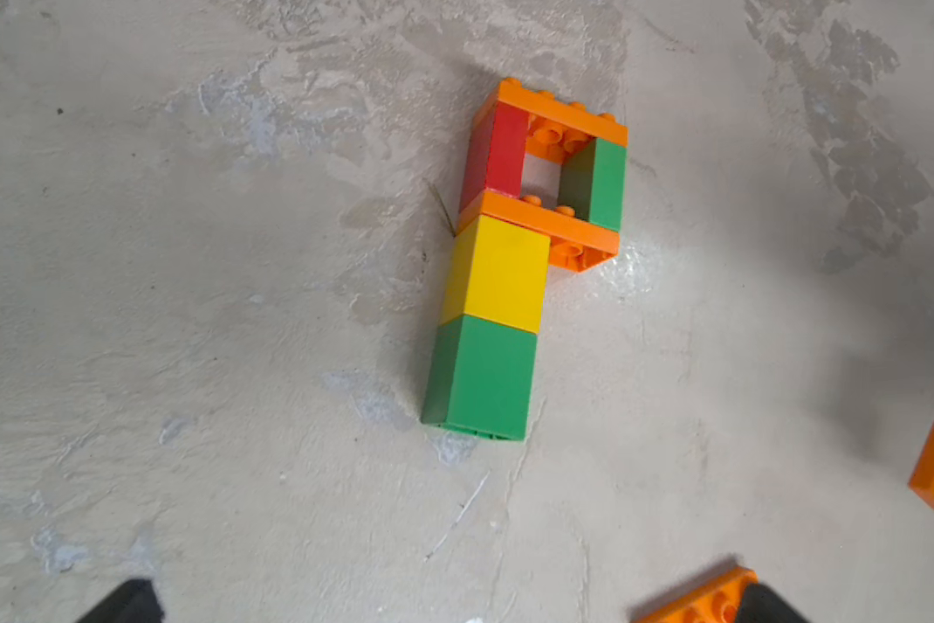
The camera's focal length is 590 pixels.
Is the gripper situated to the left of the yellow brick at x=498, y=263? Yes.
Does the distance between the green brick at x=481, y=354 and the gripper's forward line exceed 2 cm? Yes.
Is 10 cm forward too short, in the sense that the gripper's fingertips would stop short of the yellow brick at x=498, y=263? Yes.
